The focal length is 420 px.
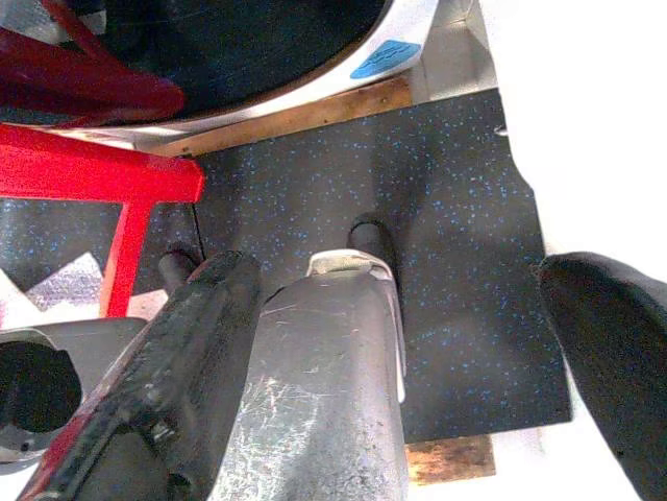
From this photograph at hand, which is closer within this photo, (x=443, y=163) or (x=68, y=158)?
(x=68, y=158)

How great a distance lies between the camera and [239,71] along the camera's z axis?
0.520 metres

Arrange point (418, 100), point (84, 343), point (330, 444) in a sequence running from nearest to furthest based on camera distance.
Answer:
point (330, 444) → point (84, 343) → point (418, 100)

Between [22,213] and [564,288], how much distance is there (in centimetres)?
79.2

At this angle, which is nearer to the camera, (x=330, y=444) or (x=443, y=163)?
(x=330, y=444)

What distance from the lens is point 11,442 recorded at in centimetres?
25.7

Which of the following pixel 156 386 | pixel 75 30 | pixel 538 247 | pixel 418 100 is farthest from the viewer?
pixel 418 100

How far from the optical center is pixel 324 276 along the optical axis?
24.6 centimetres

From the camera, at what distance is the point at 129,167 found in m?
0.483

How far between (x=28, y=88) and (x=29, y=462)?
1.052ft

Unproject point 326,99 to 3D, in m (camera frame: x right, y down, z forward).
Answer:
(-0.015, -0.227, 0.652)

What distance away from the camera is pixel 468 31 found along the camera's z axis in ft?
2.278

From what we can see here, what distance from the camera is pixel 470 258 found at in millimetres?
587

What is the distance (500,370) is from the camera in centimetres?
60.0

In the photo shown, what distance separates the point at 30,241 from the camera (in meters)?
0.660

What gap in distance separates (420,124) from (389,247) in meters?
0.175

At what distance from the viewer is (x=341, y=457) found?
0.097 meters

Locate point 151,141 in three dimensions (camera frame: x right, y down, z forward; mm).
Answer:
(-306, -172, 689)

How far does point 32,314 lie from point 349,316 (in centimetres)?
71.7

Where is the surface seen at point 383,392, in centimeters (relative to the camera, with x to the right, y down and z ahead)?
(1.4, 4.4, 12.4)

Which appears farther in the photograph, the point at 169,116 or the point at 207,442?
the point at 169,116

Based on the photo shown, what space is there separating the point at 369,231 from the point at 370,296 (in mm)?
389

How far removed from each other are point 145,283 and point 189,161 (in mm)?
205
